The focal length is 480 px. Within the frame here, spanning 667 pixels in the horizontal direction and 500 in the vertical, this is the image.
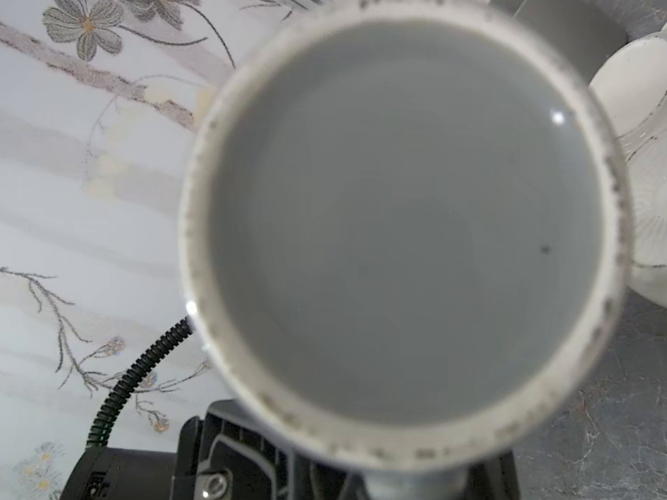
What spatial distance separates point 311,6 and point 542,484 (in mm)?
758

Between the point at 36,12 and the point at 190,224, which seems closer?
the point at 190,224

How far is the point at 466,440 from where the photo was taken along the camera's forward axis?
6.1 cm

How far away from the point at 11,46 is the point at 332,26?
79.5 centimetres

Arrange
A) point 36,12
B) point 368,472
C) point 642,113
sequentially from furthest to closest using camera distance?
1. point 36,12
2. point 642,113
3. point 368,472

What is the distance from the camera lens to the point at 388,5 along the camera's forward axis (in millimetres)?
62

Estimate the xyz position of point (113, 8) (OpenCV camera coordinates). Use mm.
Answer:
(-314, -331, 731)

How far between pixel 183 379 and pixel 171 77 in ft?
1.379

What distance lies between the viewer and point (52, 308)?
736mm

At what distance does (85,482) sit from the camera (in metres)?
0.221

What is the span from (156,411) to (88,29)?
1.691 ft

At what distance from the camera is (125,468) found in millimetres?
226

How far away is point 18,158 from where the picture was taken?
2.333 ft

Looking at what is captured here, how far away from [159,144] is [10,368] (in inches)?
13.16

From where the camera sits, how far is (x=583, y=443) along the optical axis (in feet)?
1.015

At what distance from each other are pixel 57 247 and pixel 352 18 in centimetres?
76.6

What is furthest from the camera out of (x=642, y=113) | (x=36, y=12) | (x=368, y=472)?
(x=36, y=12)

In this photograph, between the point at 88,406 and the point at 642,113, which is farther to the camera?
the point at 88,406

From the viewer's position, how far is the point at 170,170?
76.8 cm

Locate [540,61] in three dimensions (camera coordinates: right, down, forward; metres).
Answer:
(0.029, -0.025, 0.061)

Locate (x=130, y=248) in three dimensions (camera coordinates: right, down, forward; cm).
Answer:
(-28.7, -0.7, 76.0)

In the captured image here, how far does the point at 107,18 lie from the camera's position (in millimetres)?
730

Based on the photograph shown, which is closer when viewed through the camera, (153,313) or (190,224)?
(190,224)
